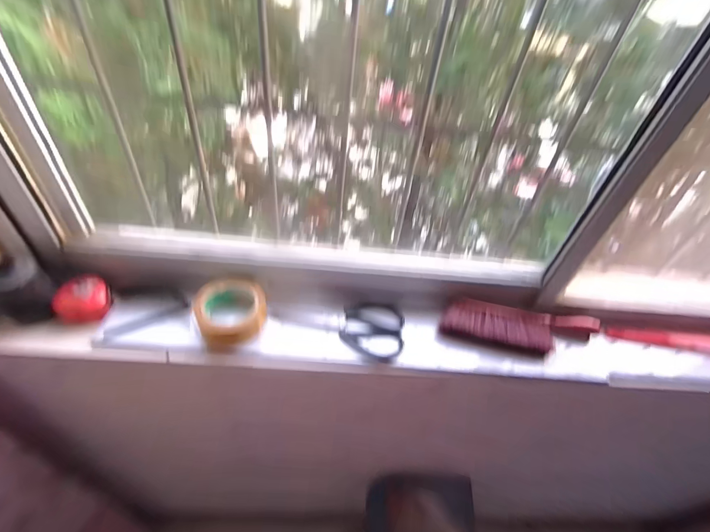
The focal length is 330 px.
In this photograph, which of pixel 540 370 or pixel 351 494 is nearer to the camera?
pixel 351 494

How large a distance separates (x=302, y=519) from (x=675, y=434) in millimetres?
1281

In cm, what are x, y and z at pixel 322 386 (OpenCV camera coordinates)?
(-12.1, 44.5, 121.8)

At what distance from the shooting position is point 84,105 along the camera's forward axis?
0.981 m

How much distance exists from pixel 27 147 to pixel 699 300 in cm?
133.6

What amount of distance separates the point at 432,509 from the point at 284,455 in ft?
1.779

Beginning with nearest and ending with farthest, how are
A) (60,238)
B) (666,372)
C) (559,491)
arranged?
(60,238) → (666,372) → (559,491)

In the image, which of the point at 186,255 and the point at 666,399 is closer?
the point at 186,255

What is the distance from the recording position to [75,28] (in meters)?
1.083

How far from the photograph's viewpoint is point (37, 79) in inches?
35.00

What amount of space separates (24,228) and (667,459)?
1.802 m

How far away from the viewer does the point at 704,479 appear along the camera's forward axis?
104.3 cm

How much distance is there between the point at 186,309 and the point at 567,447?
1.445 meters

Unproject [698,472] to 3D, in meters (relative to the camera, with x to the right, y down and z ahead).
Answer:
(1.092, 0.658, 1.053)

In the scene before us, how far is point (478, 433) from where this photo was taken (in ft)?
4.262

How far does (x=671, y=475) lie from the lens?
43.28 inches

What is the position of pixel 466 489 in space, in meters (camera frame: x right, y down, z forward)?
(0.278, 0.562, 0.830)

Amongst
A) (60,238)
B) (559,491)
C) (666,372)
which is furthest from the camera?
(559,491)

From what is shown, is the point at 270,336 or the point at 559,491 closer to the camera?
the point at 270,336

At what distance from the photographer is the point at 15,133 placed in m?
0.430

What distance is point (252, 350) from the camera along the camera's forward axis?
1.747 ft

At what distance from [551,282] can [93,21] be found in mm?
1613

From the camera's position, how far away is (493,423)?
1.323 metres
